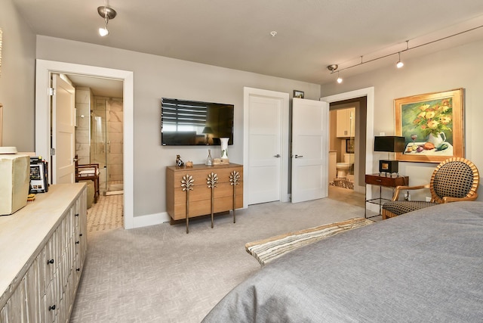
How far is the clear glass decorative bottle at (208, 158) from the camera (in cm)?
357.8
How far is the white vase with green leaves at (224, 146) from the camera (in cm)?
370.7
